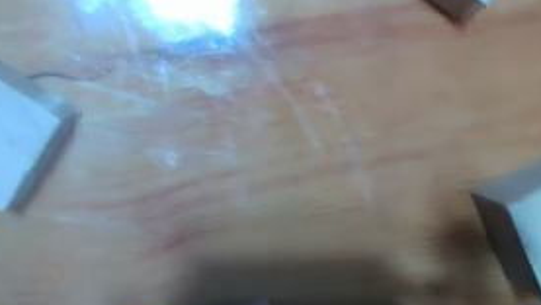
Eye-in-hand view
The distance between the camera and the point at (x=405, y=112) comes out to 0.435m.
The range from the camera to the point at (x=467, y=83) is 0.437m.
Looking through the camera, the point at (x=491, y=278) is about 0.446m away.
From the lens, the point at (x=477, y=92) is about 0.438m away.
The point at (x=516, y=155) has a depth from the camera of 0.442m.
